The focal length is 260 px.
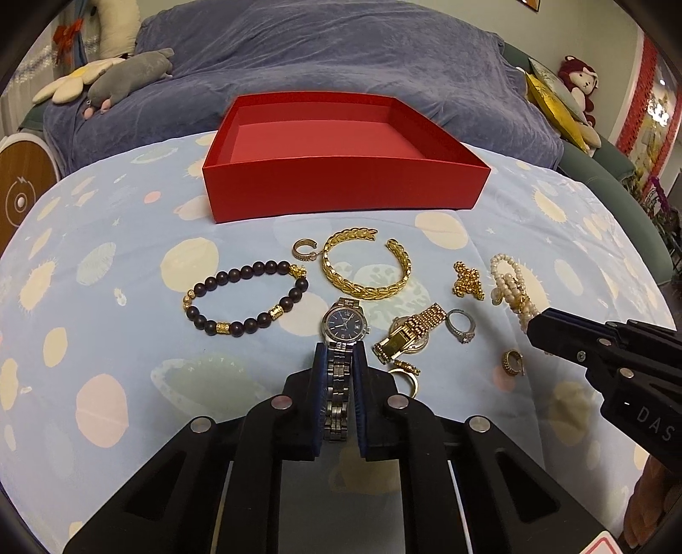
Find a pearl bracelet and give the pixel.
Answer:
[509,281]

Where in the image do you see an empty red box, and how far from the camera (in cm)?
[341,187], 18.8 cm

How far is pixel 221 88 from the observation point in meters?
0.579

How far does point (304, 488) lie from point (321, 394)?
54 millimetres

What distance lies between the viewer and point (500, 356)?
144mm

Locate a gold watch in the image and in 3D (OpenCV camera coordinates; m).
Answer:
(408, 336), at (0.037, 0.028, 0.143)

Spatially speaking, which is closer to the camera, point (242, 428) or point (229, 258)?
point (242, 428)

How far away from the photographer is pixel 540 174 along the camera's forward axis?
38.1 cm

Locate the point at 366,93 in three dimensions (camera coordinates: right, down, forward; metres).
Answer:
(0.074, -0.593, 0.649)

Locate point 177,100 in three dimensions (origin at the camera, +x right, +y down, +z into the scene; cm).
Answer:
(-51.6, -58.1, 54.8)

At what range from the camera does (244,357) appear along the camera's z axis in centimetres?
12.8

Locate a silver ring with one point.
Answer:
[460, 326]

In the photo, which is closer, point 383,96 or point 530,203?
point 530,203

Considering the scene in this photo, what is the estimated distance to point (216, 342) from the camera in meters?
0.130

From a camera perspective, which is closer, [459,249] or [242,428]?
[242,428]

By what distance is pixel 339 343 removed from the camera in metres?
0.129

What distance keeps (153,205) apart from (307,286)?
0.180m

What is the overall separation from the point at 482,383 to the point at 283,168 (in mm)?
186

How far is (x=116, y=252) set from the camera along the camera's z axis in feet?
0.515

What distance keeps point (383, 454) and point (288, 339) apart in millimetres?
86

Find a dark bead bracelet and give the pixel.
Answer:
(247,298)

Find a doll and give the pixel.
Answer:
(577, 85)

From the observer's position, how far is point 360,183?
0.189 metres
